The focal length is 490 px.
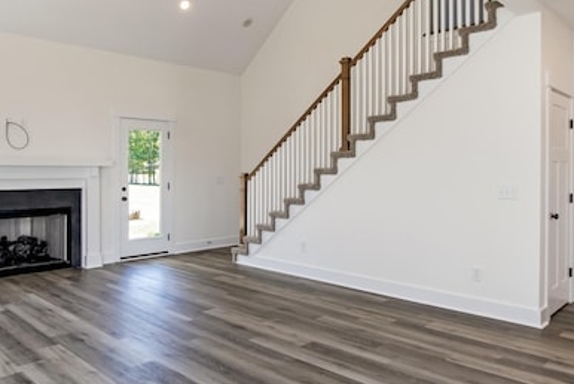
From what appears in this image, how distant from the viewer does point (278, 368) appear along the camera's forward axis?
3.51m

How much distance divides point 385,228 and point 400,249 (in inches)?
11.0

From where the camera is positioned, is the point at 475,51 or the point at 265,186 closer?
the point at 475,51

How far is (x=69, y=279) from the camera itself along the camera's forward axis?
617 cm

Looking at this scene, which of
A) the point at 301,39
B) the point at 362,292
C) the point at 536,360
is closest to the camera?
the point at 536,360

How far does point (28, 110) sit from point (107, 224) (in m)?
1.90

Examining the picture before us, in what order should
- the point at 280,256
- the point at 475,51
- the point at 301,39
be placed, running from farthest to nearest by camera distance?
the point at 301,39
the point at 280,256
the point at 475,51

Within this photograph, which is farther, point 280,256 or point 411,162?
point 280,256

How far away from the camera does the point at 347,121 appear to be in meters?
5.95

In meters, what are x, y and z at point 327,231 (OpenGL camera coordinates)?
(0.50, -0.47, -6.08)

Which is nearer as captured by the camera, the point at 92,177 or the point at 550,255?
the point at 550,255

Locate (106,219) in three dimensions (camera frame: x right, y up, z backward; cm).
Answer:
(-263, -39, -711)

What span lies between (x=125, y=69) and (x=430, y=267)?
509 cm

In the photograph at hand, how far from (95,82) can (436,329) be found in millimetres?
5464

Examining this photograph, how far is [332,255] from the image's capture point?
19.8 feet

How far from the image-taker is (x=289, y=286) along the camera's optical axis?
5.87 m

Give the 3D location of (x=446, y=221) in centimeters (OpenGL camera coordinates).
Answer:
(160, -28, -501)

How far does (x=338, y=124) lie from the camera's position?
242 inches

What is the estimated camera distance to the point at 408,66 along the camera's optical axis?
5.30m

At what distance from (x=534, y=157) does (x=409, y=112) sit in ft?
4.27

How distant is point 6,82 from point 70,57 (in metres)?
0.92

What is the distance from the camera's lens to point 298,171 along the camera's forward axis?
6451 millimetres

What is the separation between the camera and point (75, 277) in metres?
6.26
